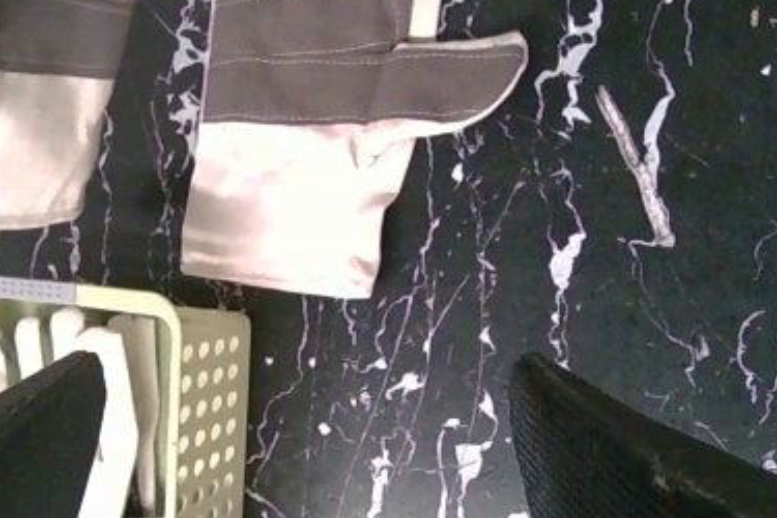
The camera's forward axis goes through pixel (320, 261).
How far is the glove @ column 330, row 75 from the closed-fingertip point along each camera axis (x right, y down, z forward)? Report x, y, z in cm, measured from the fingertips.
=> [0.8, -11.7, 27.8]
